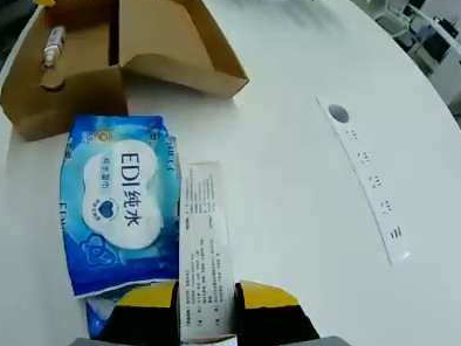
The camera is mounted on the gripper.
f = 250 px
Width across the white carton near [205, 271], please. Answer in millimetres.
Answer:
24
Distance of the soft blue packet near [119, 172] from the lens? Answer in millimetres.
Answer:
224
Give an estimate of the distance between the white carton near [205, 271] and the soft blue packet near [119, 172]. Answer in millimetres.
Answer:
149
